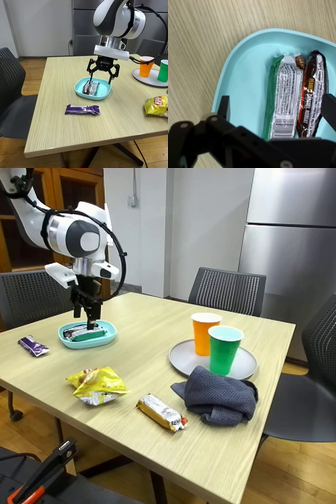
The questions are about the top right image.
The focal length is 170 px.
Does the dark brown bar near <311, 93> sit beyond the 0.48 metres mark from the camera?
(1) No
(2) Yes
(1)
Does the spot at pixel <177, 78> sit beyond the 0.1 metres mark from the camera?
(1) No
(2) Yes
(2)
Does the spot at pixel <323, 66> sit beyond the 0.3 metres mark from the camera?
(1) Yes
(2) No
(2)
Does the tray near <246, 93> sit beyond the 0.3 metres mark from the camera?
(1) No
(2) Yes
(1)
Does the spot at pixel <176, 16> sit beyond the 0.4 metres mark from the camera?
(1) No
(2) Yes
(1)
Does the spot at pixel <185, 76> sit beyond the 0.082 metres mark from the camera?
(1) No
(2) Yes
(2)
